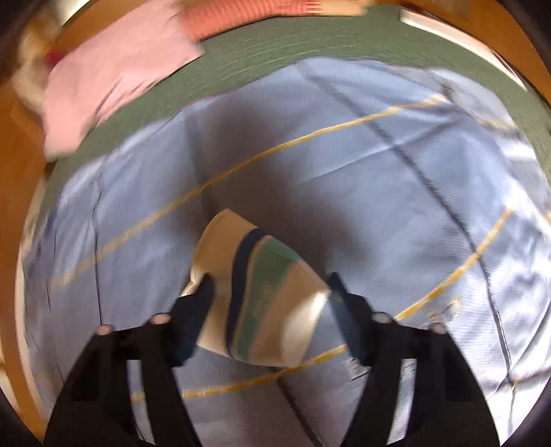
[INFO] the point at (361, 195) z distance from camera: 13.2 centimeters.
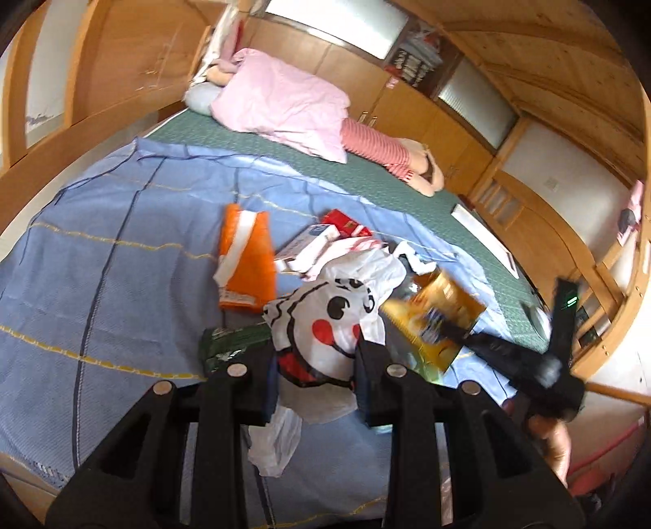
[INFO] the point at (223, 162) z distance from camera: 48.1 centimeters.
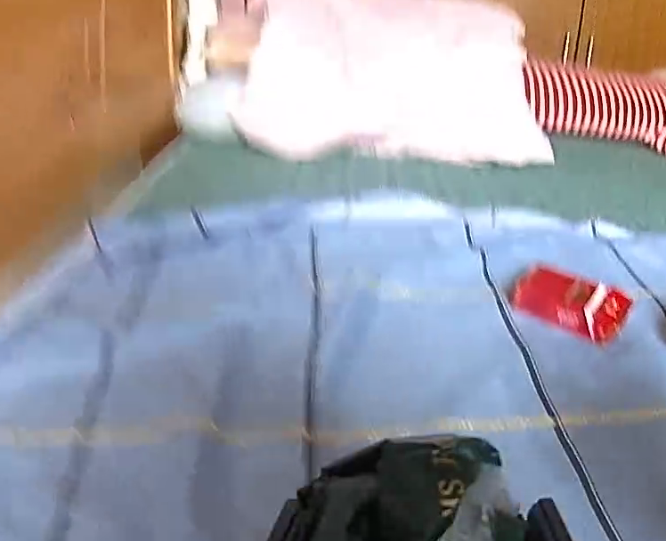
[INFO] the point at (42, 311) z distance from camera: 45.6 centimeters.
